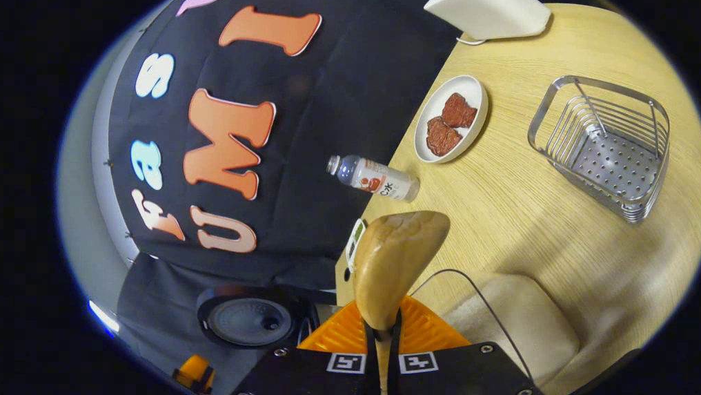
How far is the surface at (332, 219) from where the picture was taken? 83.2 centimeters.
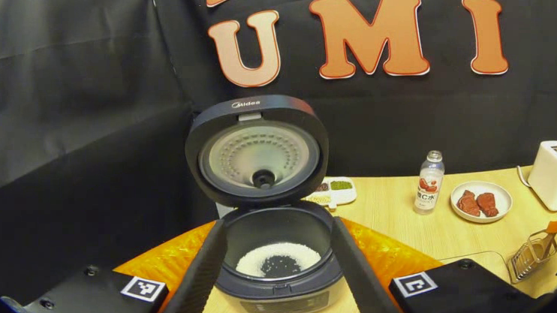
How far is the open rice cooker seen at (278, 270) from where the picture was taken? 42.6 centimeters.
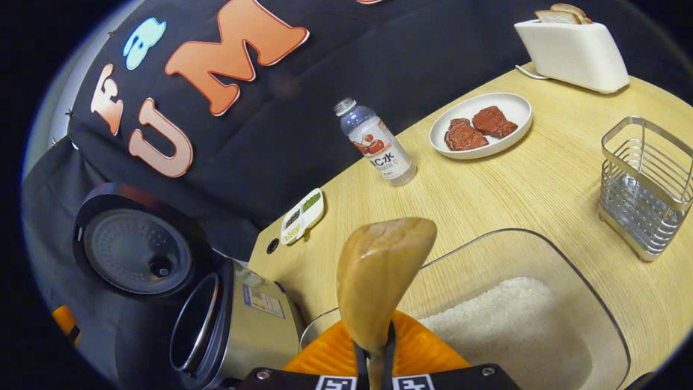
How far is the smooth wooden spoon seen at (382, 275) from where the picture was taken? 7.9 centimeters.
